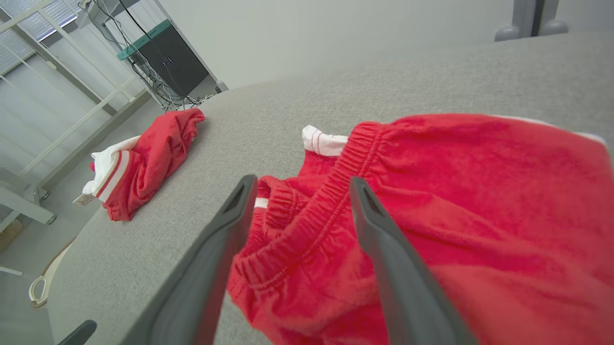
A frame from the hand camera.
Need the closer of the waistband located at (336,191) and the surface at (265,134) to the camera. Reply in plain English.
Comparing the waistband located at (336,191) and the surface at (265,134), the smaller distance from the camera belongs to the waistband located at (336,191).

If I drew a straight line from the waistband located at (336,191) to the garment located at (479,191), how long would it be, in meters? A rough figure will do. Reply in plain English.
The vector from the waistband located at (336,191) to the garment located at (479,191) has a length of 0.07 m.

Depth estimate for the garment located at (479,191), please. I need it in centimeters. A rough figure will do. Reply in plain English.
The distance from the camera to the garment located at (479,191) is 12 cm.

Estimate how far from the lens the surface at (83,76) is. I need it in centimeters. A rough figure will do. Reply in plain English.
In camera coordinates, the surface at (83,76) has a depth of 191 cm.

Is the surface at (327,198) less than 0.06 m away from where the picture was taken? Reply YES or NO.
NO

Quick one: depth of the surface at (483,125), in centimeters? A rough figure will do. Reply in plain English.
Measured from the camera, the surface at (483,125) is 12 cm away.

